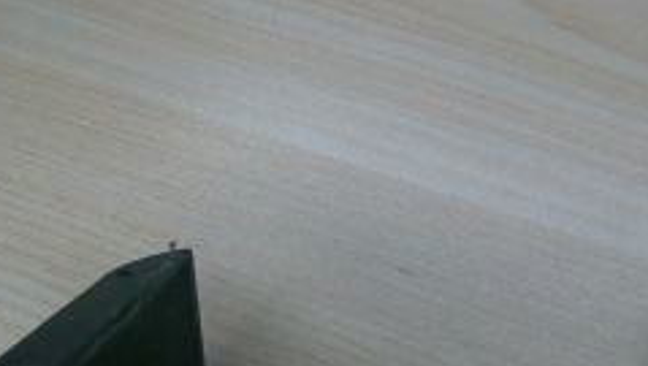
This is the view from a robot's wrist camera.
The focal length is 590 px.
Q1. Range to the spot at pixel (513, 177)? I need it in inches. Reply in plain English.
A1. The z-distance from the camera to the spot at pixel (513, 177) is 4.5 in.

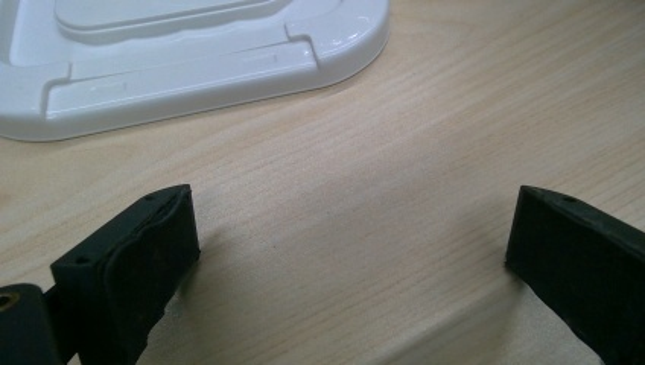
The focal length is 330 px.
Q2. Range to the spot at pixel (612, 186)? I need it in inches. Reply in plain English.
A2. The z-distance from the camera to the spot at pixel (612, 186) is 4.3 in.

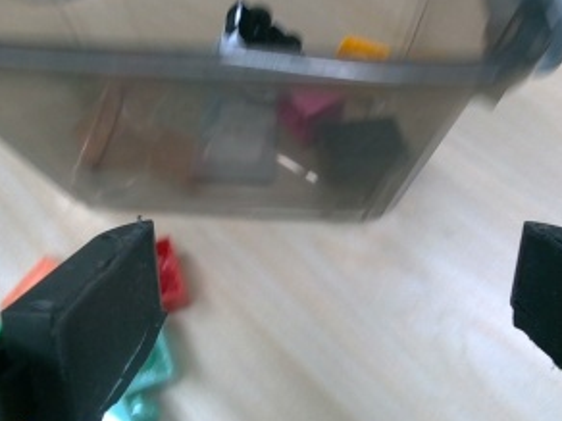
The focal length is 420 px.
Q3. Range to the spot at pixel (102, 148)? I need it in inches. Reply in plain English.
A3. The z-distance from the camera to the spot at pixel (102, 148) is 7.2 in.

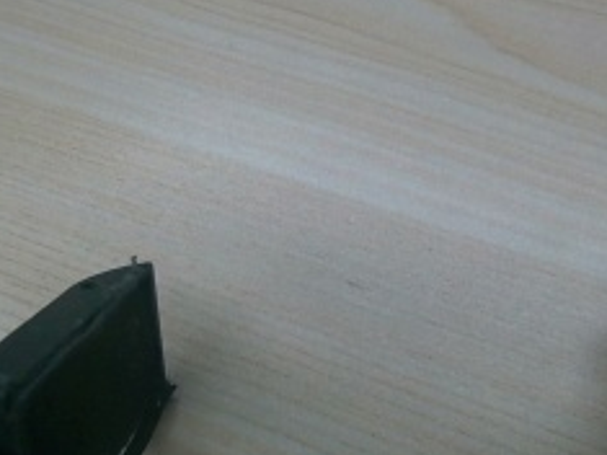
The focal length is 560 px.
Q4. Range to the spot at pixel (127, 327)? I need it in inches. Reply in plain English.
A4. The z-distance from the camera to the spot at pixel (127, 327) is 3.0 in.

